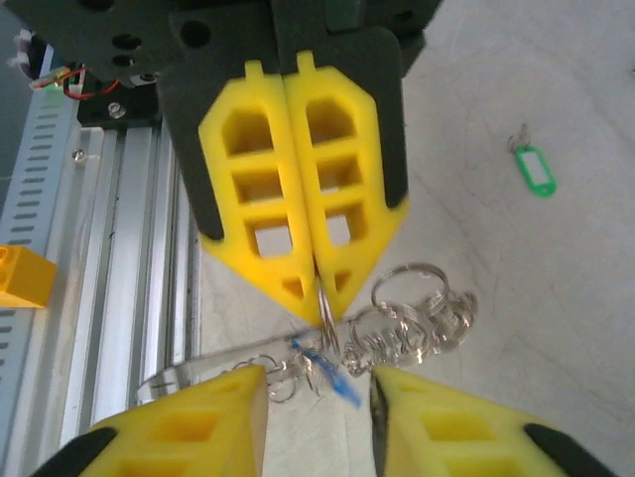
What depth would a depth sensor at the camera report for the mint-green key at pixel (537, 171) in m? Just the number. 0.318
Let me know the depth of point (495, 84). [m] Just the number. 0.358
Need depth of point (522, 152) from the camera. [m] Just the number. 0.324
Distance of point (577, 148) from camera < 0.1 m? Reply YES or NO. NO
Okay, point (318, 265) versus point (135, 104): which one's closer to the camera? point (318, 265)
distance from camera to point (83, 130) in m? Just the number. 0.334
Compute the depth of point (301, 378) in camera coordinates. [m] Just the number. 0.255
